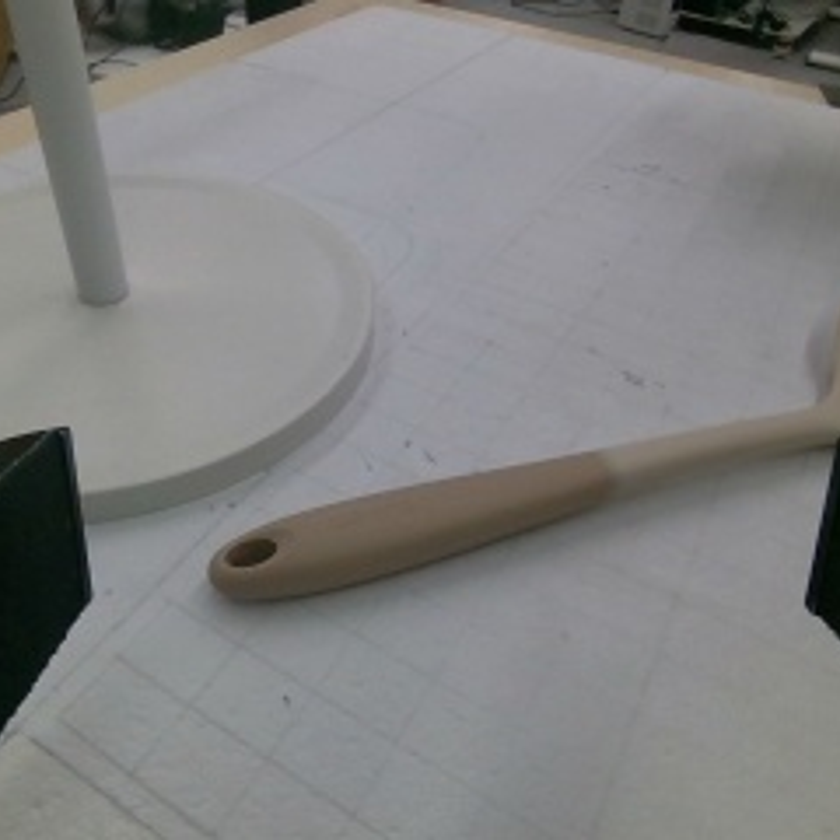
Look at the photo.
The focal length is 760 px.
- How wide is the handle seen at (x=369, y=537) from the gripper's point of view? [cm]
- 1.9 centimeters
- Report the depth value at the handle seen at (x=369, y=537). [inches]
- 8.3 inches
